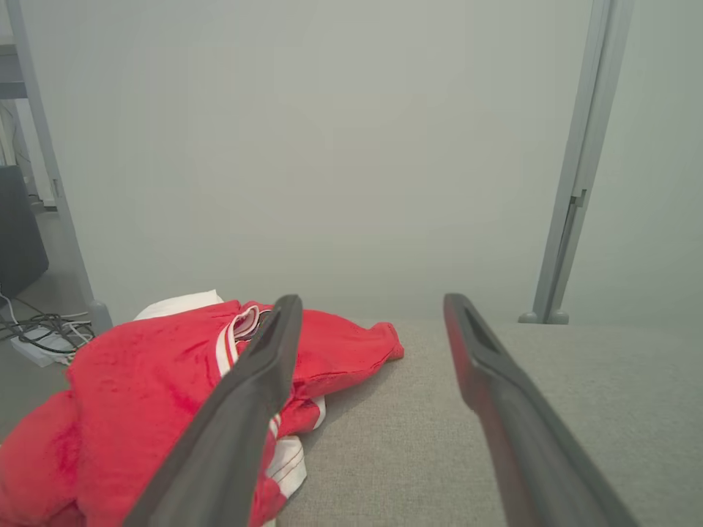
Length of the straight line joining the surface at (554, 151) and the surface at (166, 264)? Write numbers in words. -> seventy-seven centimetres
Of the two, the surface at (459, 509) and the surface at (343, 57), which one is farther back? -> the surface at (343, 57)
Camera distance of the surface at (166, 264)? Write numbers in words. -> seventy-six centimetres
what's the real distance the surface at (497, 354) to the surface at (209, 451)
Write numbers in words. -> six centimetres
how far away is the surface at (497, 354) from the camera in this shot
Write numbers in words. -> eight centimetres
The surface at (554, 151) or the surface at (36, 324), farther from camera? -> the surface at (36, 324)
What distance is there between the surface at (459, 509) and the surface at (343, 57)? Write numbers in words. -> sixty-one centimetres
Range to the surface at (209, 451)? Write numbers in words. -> six centimetres
